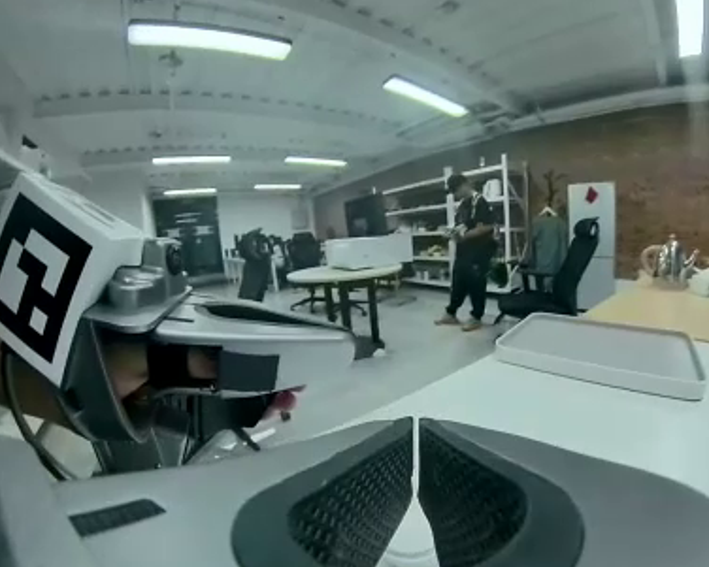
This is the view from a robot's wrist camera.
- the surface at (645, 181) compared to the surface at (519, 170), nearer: The surface at (645, 181).
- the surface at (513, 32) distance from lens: 178 centimetres.
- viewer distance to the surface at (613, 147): 233 centimetres.
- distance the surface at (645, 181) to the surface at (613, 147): 58 centimetres.
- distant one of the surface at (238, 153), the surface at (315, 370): The surface at (238, 153).
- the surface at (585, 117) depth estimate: 252 centimetres.
